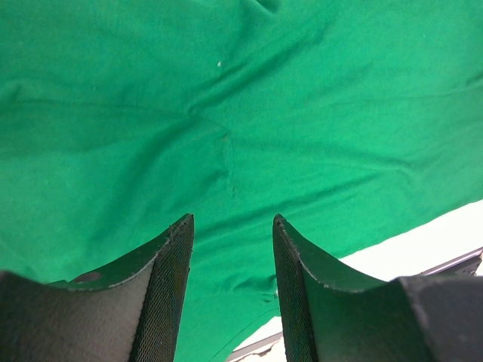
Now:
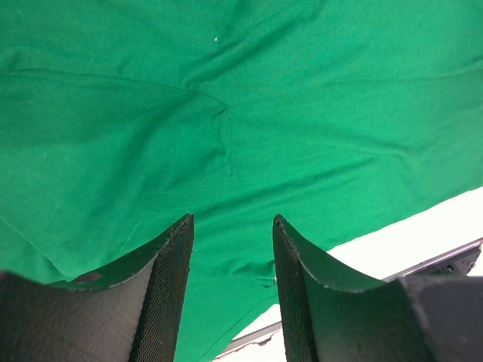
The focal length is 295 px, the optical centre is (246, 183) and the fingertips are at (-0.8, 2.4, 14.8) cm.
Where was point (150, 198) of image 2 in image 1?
[153, 222]
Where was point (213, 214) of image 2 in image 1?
[214, 233]
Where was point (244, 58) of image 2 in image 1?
[248, 82]
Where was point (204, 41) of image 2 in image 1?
[207, 66]
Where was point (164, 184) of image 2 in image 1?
[166, 208]
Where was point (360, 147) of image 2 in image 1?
[363, 164]
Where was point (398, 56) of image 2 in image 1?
[402, 75]
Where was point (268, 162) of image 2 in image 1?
[270, 181]
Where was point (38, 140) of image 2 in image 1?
[39, 168]
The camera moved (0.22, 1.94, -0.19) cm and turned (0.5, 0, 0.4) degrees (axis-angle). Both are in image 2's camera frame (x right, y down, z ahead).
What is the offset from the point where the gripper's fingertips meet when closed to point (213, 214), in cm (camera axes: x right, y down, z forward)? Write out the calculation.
Same point in image 1: (214, 233)
Lens distortion: small
Corrected for the turn = (214, 233) rotated by (-0.5, 0, -0.4) degrees = (214, 236)
Shift in y = 236 - 214 = 22 px
Pixels from centre = 236 - 183 = 53 px
Depth = (focal length · move down - pixels from centre · move ahead) / shift = (295 · 1.94 - 53 · (-0.19)) / 22 = (572.3 - (-10.07)) / 22 = 582.37 / 22 = 26.5 cm
Right of the camera = (x - centre x) · depth / focal length = (213 - 246) · 26.5 / 295 = -3.0 cm
Down from the camera = (y - centre y) · depth / focal length = (214 - 183) · 26.5 / 295 = 2.8 cm
From the fingertips = (right, down, depth) - fingertips = (-3.0, 2.8, 26.5) - (-0.8, 2.4, 14.8) = (-2.2, 0.4, 11.7) cm
Between the fingers? no
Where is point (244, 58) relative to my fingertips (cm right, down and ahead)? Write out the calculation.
Same point in image 1: (248, 82)
Lens distortion: small
Corrected for the turn = (248, 82) rotated by (-0.5, 0, -0.4) degrees = (247, 85)
Shift in y = 85 - 58 = 27 px
Pixels from centre = 85 - 183 = -98 px
Depth = (focal length · move down - pixels from centre · move ahead) / shift = (295 · 1.94 - (-98) · (-0.19)) / 27 = (572.3 - 18.62) / 27 = 553.68 / 27 = 20.5 cm
Right of the camera = (x - centre x) · depth / focal length = (244 - 246) · 20.5 / 295 = -0.1 cm
Down from the camera = (y - centre y) · depth / focal length = (58 - 183) · 20.5 / 295 = -8.7 cm
From the fingertips = (right, down, depth) - fingertips = (-0.1, -8.7, 20.5) - (-0.8, 2.4, 14.8) = (0.7, -11.1, 5.7) cm
Between the fingers? no
